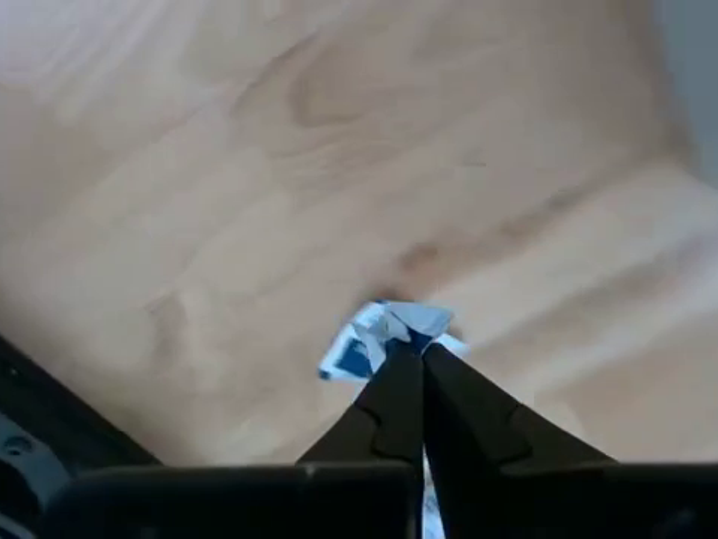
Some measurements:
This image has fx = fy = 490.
[INFO] camera-nearest of the spot at (264, 116) and the spot at (630, 220): The spot at (264, 116).
[INFO] the spot at (575, 255) observed depth: 19.3 cm.
[INFO] the spot at (582, 244) distance from viewpoint: 19.1 cm.
[INFO] distance from camera to the spot at (700, 291): 20.7 cm.
